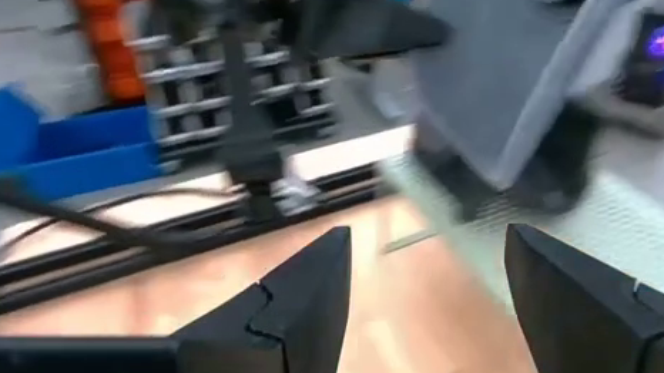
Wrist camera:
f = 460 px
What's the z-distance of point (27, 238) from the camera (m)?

0.717

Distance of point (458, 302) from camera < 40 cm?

no

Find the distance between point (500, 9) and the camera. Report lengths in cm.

21.0

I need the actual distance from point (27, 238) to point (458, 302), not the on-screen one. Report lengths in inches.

24.3

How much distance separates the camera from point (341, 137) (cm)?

245.2

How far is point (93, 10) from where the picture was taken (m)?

2.244

